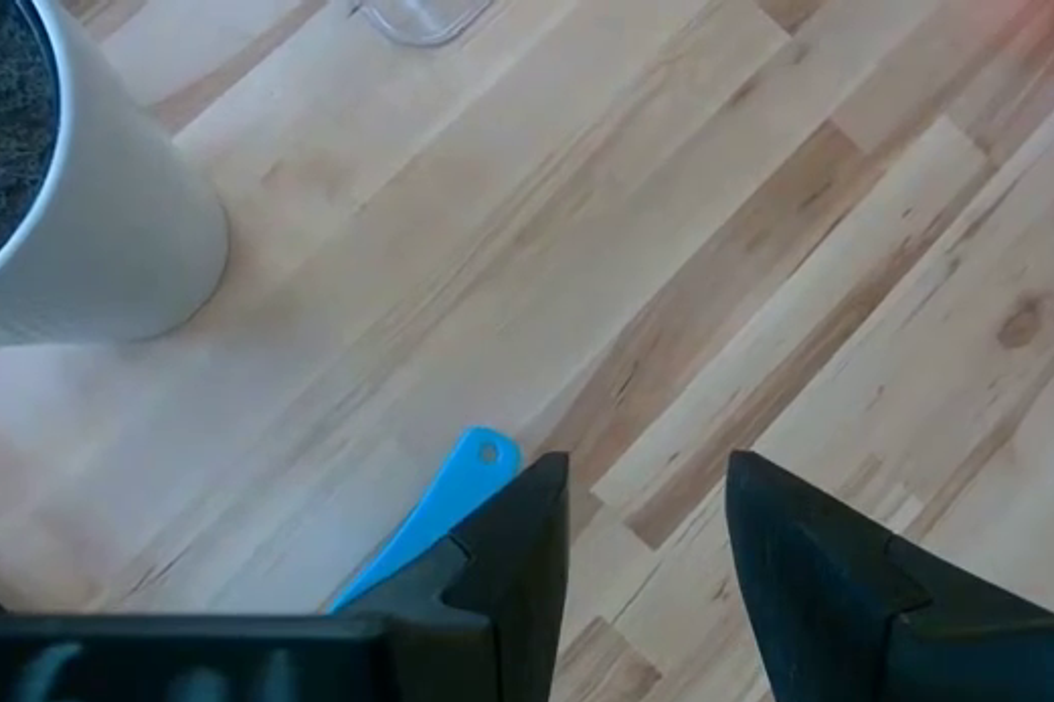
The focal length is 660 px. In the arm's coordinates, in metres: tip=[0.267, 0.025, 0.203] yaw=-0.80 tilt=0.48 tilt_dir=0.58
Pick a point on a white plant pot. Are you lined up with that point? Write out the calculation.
White plant pot: pixel (104, 270)
Spot straight below the gripper: (578, 463)
Offset right in the picture ≈ -0.167 m
Offset up in the picture ≈ 0.068 m
Picture right, in the arm's axes = (cos(yaw), sin(yaw)) = (cos(-0.80), sin(-0.80)) = (0.697, -0.717)
Picture up, in the arm's axes = (-sin(yaw), cos(yaw)) = (0.717, 0.697)
Move = offset right × picture right + offset up × picture up = -0.167 × (0.697, -0.717) + 0.068 × (0.717, 0.697) = (-0.068, 0.167) m
New position = tip + move = (0.267, 0.025) + (-0.068, 0.167) = (0.199, 0.192) m
Distance to move = √((-0.068)² + 0.167²) = 0.180 m
Lined up (within 0.02 m)? 0.180 ≥ 0.02, so no
